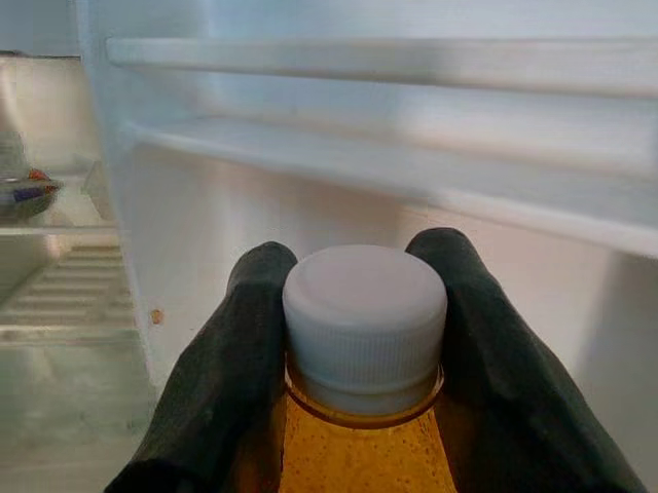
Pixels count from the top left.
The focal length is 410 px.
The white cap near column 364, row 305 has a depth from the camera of 6.5 cm.
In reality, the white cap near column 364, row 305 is 2.5 cm wide.
